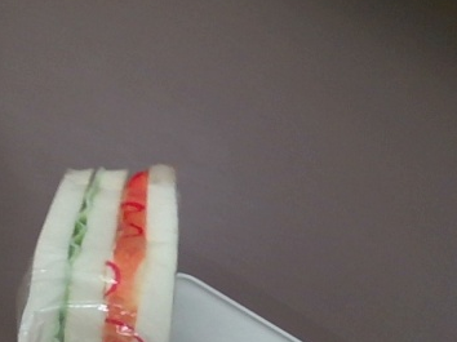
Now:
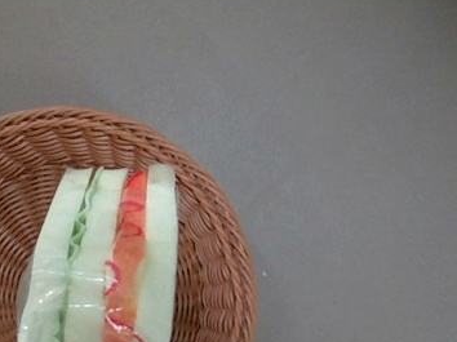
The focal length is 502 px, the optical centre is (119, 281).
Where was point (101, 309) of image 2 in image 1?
moved
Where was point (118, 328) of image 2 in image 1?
moved
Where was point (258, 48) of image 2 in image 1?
out of view
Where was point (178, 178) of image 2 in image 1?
out of view
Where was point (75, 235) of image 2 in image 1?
moved
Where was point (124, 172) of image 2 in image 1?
moved
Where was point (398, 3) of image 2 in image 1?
out of view
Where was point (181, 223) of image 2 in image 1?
out of view
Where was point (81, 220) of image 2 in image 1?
moved
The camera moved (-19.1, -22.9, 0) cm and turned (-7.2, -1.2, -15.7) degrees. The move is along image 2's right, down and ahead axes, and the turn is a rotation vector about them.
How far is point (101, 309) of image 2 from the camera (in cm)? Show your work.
Match in image 1: it moved, so can't triangulate
Estimated depth ≈ 15.6 cm
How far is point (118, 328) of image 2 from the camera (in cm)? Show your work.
Match in image 1: it moved, so can't triangulate
Estimated depth ≈ 15.3 cm
